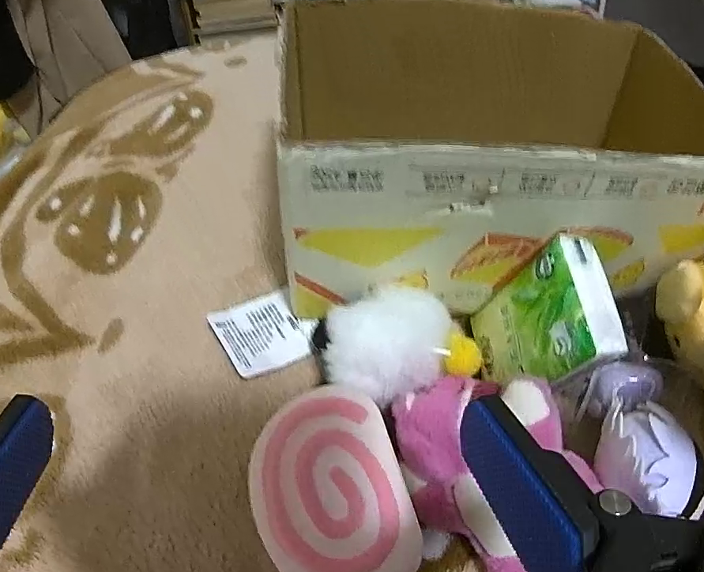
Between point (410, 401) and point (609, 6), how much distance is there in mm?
1519

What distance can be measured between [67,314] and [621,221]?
1.011 feet

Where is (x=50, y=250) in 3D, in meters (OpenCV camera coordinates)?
(-0.205, -0.023, 0.287)

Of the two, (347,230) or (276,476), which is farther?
(347,230)

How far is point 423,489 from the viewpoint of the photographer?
0.628ft

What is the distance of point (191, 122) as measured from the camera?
1.216ft

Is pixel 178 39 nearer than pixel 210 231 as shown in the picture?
No

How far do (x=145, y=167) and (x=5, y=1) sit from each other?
0.73 m

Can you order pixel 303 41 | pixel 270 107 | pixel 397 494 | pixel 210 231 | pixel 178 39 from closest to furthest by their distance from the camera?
1. pixel 397 494
2. pixel 303 41
3. pixel 210 231
4. pixel 270 107
5. pixel 178 39

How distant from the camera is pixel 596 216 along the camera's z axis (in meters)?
0.19

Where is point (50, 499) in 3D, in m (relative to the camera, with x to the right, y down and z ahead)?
(-0.139, 0.107, 0.186)

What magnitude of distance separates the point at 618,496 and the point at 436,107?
281 mm

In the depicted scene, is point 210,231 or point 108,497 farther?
point 210,231

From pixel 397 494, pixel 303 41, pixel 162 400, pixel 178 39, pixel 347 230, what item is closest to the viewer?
pixel 397 494

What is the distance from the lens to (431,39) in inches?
10.48

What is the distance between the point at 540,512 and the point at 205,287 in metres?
0.23

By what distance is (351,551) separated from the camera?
0.470 feet

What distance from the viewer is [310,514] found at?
151 mm

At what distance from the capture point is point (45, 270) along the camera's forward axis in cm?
27.8

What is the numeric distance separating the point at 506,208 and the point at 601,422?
12.2 cm

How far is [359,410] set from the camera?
17.1cm

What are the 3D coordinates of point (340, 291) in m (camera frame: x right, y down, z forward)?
(-0.005, 0.002, 0.226)

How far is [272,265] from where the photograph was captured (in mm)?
271
